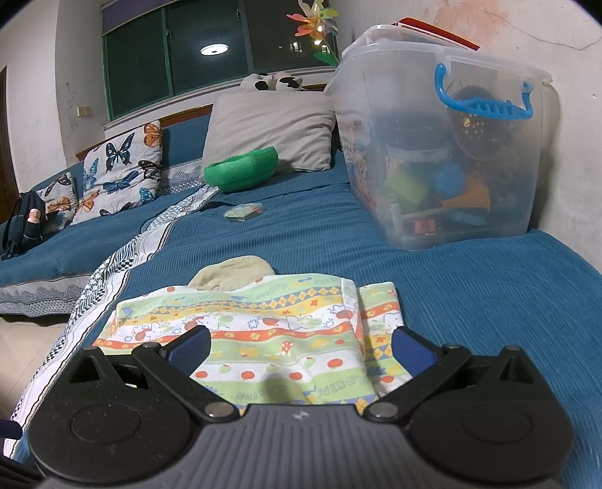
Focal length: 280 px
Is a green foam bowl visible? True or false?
true
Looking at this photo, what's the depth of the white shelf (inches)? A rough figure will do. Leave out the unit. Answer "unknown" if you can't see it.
unknown
